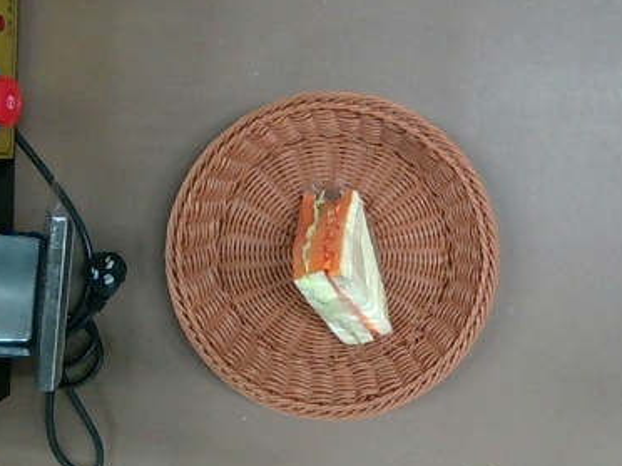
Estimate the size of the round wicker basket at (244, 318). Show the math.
Actual size ≈ 29.1 cm
Endpoints: (166, 256), (497, 256)
Size in the image = 497 - 166 = 331 px
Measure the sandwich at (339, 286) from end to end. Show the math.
Actual size ≈ 14.3 cm
Endpoints: (316, 192), (354, 343)
Size in the image = √((354 - 316)² + (343 - 192)²) = 156 px
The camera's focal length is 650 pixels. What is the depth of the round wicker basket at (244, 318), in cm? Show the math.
Distance = focal length · actual size / size in the image = 650 · 29.1 / 331 = 57.1 cm
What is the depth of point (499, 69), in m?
0.605
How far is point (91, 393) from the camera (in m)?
0.631
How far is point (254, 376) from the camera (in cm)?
59.2
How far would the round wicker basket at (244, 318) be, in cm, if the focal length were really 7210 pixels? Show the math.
Distance = focal length · actual size / size in the image = 7210 · 29.1 / 331 = 633.9 cm
